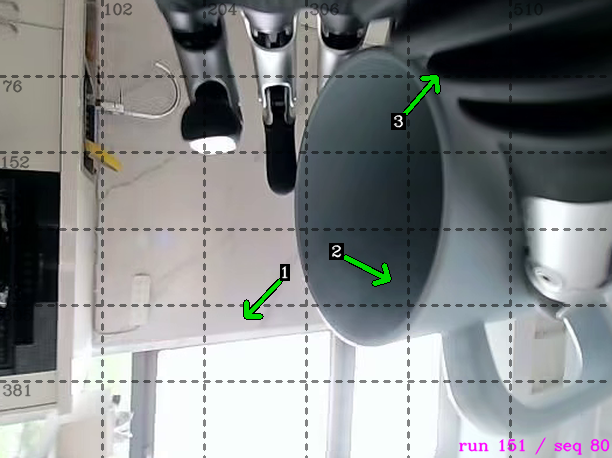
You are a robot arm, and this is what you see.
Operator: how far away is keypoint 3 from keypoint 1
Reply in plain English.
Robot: Straight line: 1.691 m.
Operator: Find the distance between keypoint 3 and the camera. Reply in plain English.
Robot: I'd estimate 0.062 m.
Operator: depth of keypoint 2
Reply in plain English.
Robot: About 0.122 m from the camera.
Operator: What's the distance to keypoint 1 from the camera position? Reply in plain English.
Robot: I'd say 1.673 m.
